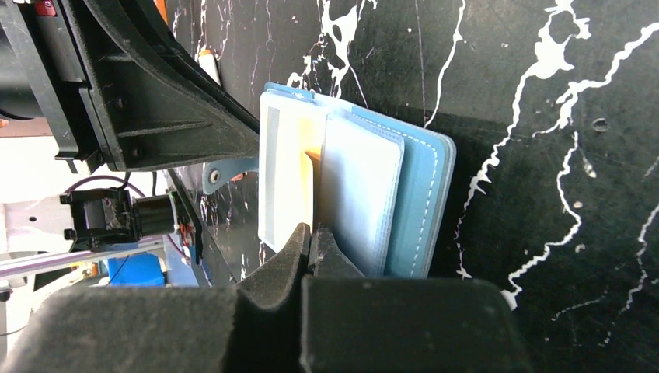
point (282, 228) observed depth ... 7.9 in
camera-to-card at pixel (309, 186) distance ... 6.5 in
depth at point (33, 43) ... 5.7 in
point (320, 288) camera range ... 1.4 in
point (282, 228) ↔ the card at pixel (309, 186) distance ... 1.8 in
